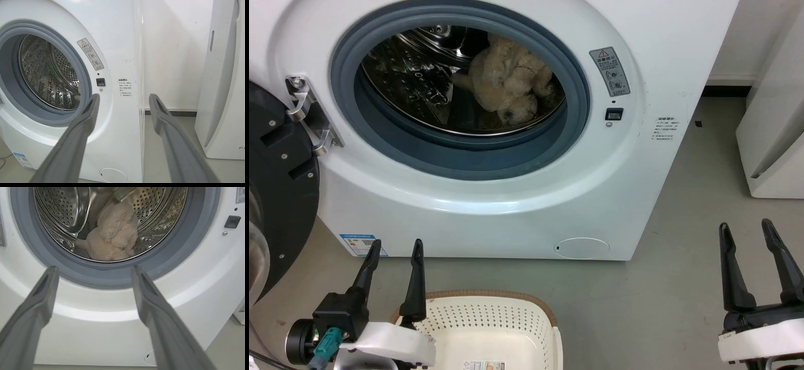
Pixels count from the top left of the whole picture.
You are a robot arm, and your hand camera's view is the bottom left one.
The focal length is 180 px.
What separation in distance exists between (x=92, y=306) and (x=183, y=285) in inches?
8.09

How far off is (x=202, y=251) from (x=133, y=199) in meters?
0.398

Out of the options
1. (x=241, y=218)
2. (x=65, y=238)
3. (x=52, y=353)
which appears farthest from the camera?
(x=65, y=238)

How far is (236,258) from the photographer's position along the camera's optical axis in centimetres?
36.7

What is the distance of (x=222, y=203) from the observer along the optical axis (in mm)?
314

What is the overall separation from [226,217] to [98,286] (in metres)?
0.269

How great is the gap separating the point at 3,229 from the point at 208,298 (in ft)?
1.404

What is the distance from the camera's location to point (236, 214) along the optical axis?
0.329 meters

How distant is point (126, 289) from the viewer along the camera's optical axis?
0.407 m

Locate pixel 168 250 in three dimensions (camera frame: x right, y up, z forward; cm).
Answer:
(9.3, 5.9, 38.9)

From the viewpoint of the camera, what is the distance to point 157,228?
2.258 ft

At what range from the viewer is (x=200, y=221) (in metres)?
0.327

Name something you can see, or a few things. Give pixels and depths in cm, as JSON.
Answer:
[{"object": "plush toy", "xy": [113, 233], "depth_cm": 55.1}]

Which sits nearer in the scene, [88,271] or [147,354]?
[88,271]

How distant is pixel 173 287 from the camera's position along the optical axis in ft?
1.368

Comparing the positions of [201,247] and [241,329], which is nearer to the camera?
[201,247]

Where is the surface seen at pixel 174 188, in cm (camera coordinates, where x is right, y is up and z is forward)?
(18.7, 32.2, 65.3)

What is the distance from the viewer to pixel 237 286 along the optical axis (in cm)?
40.9
